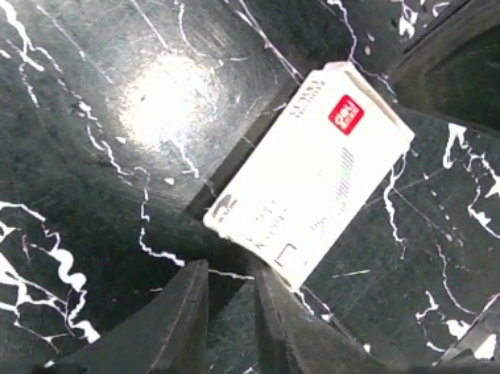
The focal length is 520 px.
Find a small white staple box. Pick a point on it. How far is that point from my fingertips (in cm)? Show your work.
Where the fingertips would meet: pixel (229, 276), depth ≈ 14.9 cm
Small white staple box: pixel (338, 137), depth ≈ 13.6 cm
Ahead = object depth − fingertip depth = 13.6 − 14.9 = -1.3 cm
Right of the fingertips ≈ 2.9 cm
Down from the fingertips ≈ -3.8 cm
Straight-line distance = √(ahead² + right² + down²) = √((-1.3)² + 2.9² + (-3.8)²) = 5.0 cm
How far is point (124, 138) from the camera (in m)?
0.131
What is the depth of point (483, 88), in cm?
11.0
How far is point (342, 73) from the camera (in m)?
0.133
